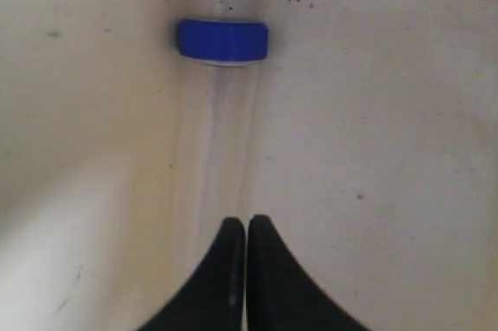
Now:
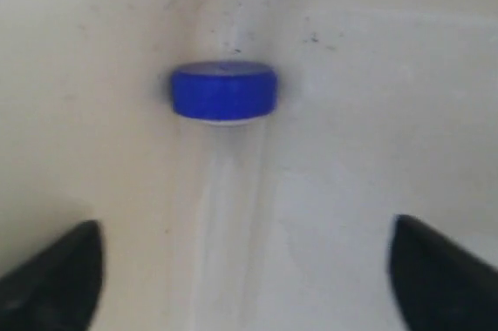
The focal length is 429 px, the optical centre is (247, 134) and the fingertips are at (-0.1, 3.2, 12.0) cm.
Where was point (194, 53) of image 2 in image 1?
[194, 8]
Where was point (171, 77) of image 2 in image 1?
[177, 26]
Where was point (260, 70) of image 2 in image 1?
[253, 22]
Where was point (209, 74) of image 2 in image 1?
[214, 21]
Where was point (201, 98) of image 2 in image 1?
[207, 41]
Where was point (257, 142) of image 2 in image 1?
[251, 83]
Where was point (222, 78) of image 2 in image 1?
[226, 25]
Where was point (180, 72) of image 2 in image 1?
[187, 19]
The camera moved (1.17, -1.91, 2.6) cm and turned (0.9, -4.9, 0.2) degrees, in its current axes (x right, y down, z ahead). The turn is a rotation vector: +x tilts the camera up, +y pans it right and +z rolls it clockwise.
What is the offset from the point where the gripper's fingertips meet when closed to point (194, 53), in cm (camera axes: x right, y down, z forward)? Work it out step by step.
In image 1: (194, 8)
Lens distortion: small
With the camera's turn undone = (194, 8) rotated by (-0.9, 4.9, -0.2) degrees = (231, 16)
Parallax in x = 231 - 194 = 37 px
Pixels from centre = 231 - 247 = -16 px
Depth = (focal length · move right - pixels from centre · move ahead) / parallax = (429 · 1.17 - (-16) · 2.6) / 37 = (501.93 - (-41.6)) / 37 = 543.53 / 37 = 14.7 cm
Right of the camera = (x - centre x) · depth / focal length = (194 - 247) · 14.7 / 429 = -1.8 cm
Down from the camera = (y - centre y) · depth / focal length = (53 - 134) · 14.7 / 429 = -2.8 cm
Offset = (right, down, depth) - fingertips = (-1.8, -2.8, 14.7) - (-0.1, 3.2, 12.0) = (-1.7, -6.0, 2.7) cm
If I closed now, would that point be between the fingertips? no
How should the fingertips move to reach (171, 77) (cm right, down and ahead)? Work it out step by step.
In image 1: (177, 26)
Lens distortion: small
With the camera's turn undone = (177, 26) rotated by (-0.9, 4.9, -0.2) degrees = (214, 34)
Parallax in x = 214 - 171 = 43 px
Pixels from centre = 214 - 247 = -33 px
Depth = (focal length · move right - pixels from centre · move ahead) / parallax = (429 · 1.17 - (-33) · 2.6) / 43 = (501.93 - (-85.8)) / 43 = 587.73 / 43 = 13.7 cm
Right of the camera = (x - centre x) · depth / focal length = (171 - 247) · 13.7 / 429 = -2.4 cm
Down from the camera = (y - centre y) · depth / focal length = (77 - 134) · 13.7 / 429 = -1.8 cm
Offset = (right, down, depth) - fingertips = (-2.4, -1.8, 13.7) - (-0.1, 3.2, 12.0) = (-2.3, -5.0, 1.7) cm
If I closed now, would that point be between the fingertips? no
